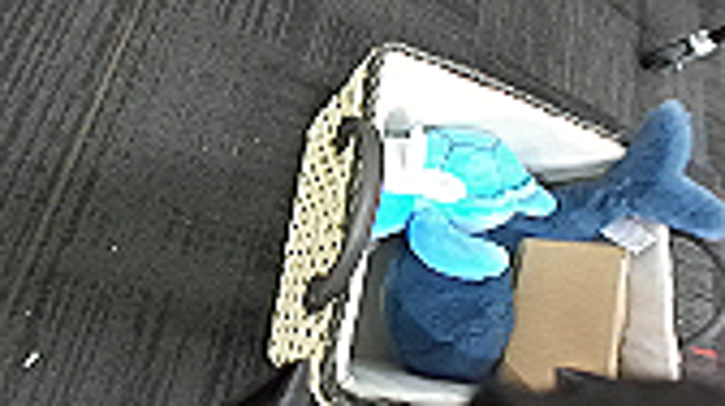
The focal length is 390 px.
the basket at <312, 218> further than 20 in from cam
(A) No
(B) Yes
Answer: (A) No
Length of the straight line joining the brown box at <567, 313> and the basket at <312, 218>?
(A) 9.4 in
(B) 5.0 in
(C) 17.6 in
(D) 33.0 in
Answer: (A) 9.4 in
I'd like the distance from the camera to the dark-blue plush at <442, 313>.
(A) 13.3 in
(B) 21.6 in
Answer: (A) 13.3 in
